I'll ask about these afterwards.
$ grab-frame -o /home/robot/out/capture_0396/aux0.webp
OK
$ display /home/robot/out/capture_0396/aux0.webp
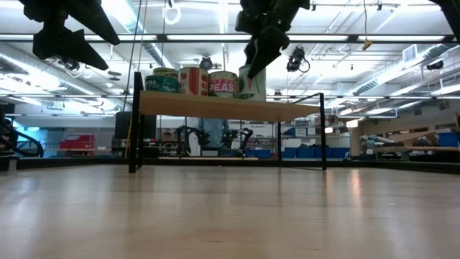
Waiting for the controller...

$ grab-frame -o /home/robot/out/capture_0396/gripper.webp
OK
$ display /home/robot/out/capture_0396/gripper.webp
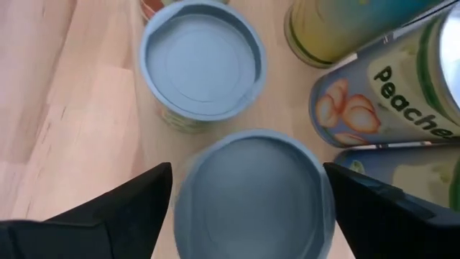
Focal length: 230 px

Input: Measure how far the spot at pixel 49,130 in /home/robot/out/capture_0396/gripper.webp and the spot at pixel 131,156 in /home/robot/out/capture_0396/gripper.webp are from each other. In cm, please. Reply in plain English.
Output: Straight-line distance, the spot at pixel 49,130 in /home/robot/out/capture_0396/gripper.webp to the spot at pixel 131,156 in /home/robot/out/capture_0396/gripper.webp: 9.8 cm.
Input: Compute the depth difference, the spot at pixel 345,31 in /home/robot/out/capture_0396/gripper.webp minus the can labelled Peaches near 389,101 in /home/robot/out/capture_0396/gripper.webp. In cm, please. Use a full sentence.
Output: Relative to the camera, the spot at pixel 345,31 in /home/robot/out/capture_0396/gripper.webp is deeper than the can labelled Peaches near 389,101 in /home/robot/out/capture_0396/gripper.webp by 2.4 cm.
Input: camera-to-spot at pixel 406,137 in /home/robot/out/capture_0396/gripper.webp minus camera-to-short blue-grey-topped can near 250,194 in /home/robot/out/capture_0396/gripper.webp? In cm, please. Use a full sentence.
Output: Depth-wise, the spot at pixel 406,137 in /home/robot/out/capture_0396/gripper.webp exceeds the short blue-grey-topped can near 250,194 in /home/robot/out/capture_0396/gripper.webp by 3.5 cm.
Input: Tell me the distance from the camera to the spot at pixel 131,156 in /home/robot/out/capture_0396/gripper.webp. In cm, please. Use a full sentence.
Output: The range from the camera to the spot at pixel 131,156 in /home/robot/out/capture_0396/gripper.webp is 29.4 cm.
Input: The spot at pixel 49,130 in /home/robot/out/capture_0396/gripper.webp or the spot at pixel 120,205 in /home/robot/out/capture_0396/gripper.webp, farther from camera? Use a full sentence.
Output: From the camera's viewpoint, the farther of the spot at pixel 49,130 in /home/robot/out/capture_0396/gripper.webp and the spot at pixel 120,205 in /home/robot/out/capture_0396/gripper.webp is the spot at pixel 49,130 in /home/robot/out/capture_0396/gripper.webp.
